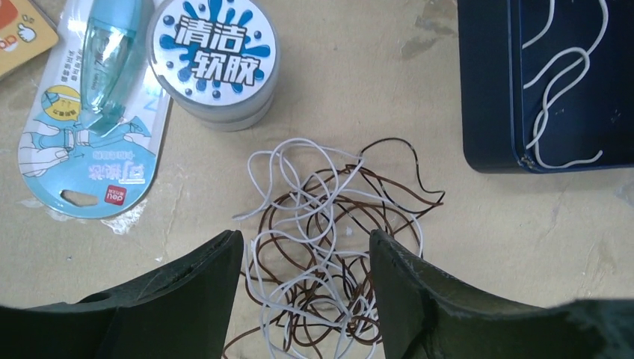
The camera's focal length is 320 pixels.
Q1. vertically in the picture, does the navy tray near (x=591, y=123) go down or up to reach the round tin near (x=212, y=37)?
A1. Up

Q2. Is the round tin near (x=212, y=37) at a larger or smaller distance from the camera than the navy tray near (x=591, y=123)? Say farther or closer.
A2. Closer

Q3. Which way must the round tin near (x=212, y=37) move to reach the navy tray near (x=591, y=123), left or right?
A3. Right

